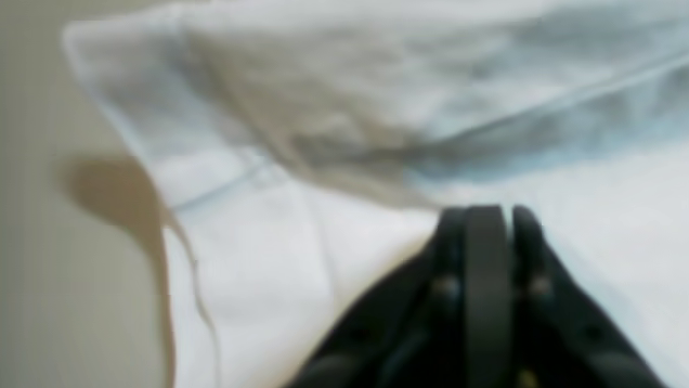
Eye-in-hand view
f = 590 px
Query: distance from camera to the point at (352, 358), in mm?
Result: around 81 mm
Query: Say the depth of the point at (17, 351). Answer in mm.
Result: around 165 mm
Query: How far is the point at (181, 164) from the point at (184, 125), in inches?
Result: around 0.4 in
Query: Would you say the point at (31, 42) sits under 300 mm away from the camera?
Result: yes
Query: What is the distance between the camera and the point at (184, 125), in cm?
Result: around 15.2 cm
